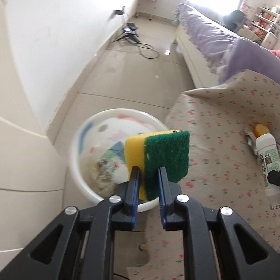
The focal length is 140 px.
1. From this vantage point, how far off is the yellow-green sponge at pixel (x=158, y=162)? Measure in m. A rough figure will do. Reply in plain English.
The yellow-green sponge at pixel (x=158, y=162) appears at a camera distance of 0.13 m.
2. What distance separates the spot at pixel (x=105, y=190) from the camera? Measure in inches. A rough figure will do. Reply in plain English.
Relative to the camera, the spot at pixel (x=105, y=190) sits at a depth of 12 in.
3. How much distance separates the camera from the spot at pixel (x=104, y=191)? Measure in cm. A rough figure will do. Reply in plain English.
The spot at pixel (x=104, y=191) has a depth from the camera of 30 cm.
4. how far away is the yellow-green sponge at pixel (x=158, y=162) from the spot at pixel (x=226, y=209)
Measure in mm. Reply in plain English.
In the real scene, the spot at pixel (x=226, y=209) and the yellow-green sponge at pixel (x=158, y=162) are separated by 73 mm, point to point.
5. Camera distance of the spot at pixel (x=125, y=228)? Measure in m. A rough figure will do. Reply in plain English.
The z-distance from the camera to the spot at pixel (x=125, y=228) is 0.07 m.
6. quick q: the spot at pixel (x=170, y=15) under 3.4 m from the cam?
yes
